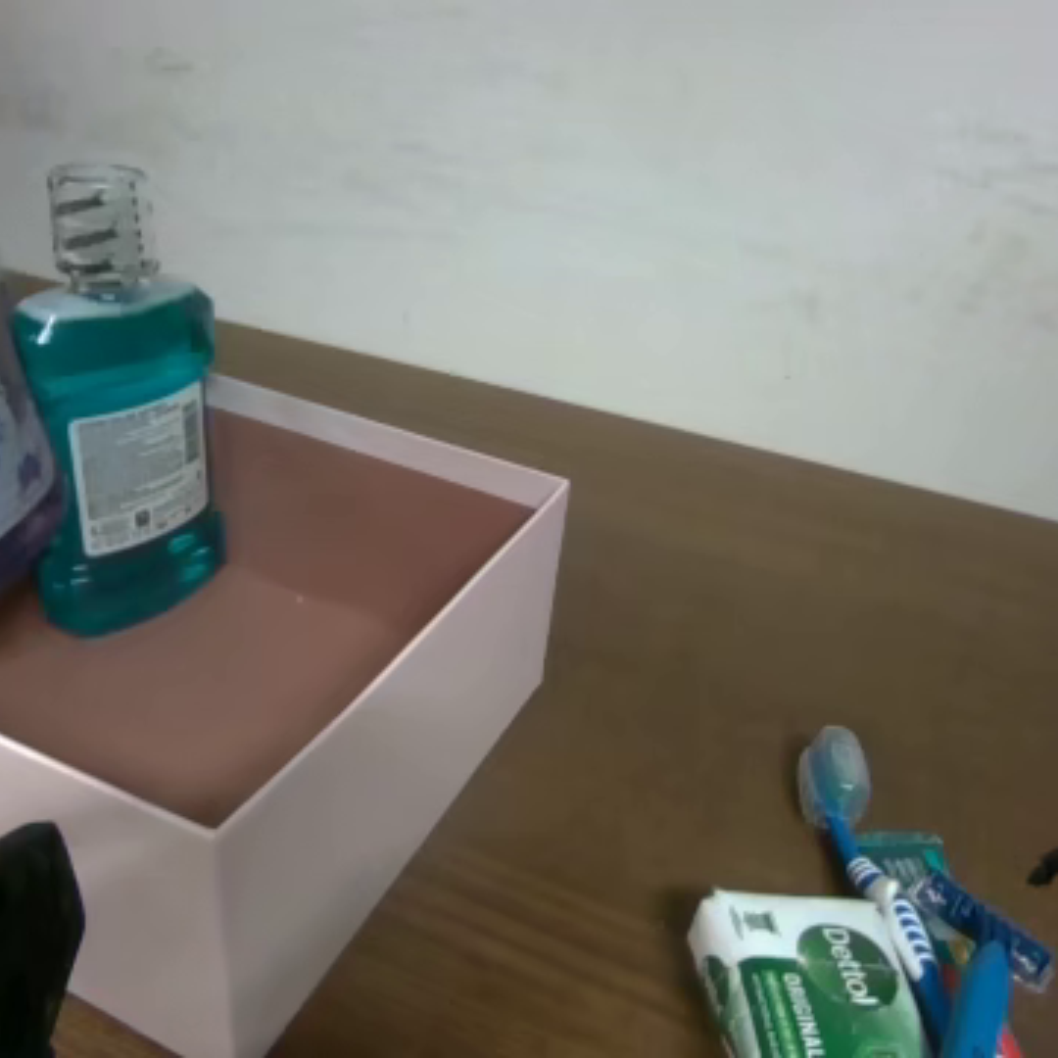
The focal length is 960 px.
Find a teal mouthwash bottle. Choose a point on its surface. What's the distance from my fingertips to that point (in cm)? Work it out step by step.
Where the fingertips would meet: pixel (533, 875), depth ≈ 9.5 cm
Teal mouthwash bottle: pixel (116, 327), depth ≈ 32.5 cm
Forward = object depth − fingertip depth = 32.5 − 9.5 = 23.0 cm
Right of the fingertips ≈ -14.3 cm
Down from the fingertips ≈ -10.2 cm
Straight-line distance = √(forward² + right² + down²) = √(23.0² + (-14.3)² + (-10.2)²) = 28.9 cm
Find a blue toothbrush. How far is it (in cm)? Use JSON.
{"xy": [833, 774], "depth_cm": 32.9}
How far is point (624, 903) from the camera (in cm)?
29.6
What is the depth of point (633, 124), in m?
0.56
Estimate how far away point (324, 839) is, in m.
0.23
